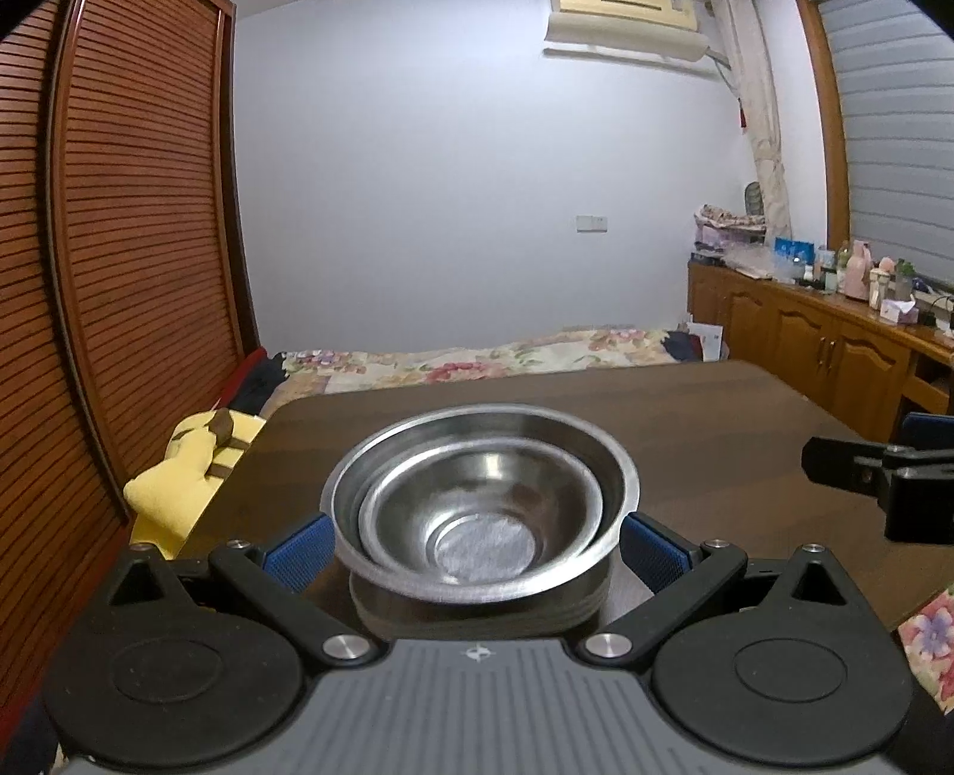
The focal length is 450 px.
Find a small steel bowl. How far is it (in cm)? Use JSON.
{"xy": [498, 507], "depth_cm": 28.4}
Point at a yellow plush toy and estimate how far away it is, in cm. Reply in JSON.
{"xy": [170, 496], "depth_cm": 46.2}
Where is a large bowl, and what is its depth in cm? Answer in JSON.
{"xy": [365, 467], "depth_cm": 27.5}
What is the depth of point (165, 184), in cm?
79.8
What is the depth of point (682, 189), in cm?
206.8
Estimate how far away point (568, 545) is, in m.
0.228
